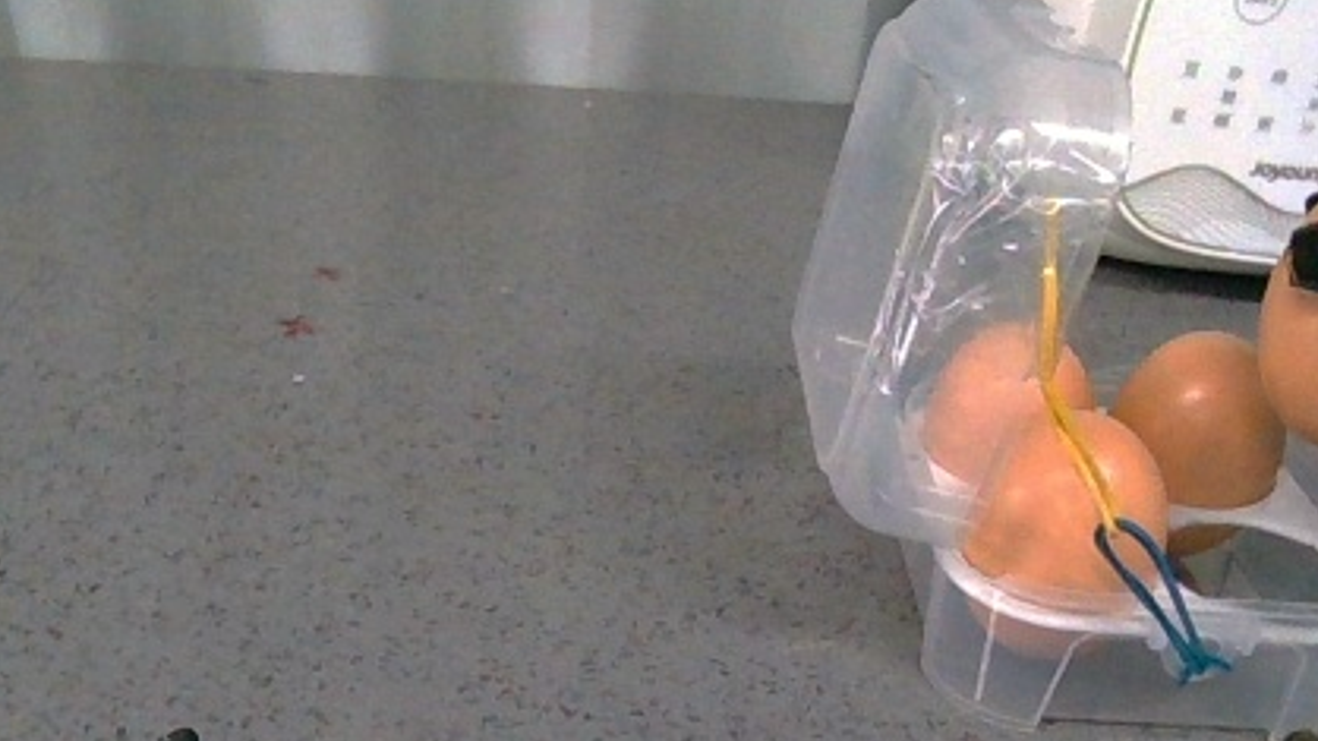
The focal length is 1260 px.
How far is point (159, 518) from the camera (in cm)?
32.8
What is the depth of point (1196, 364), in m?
0.29
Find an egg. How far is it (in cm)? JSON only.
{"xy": [1193, 402], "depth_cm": 28.7}
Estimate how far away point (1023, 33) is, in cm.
21.8
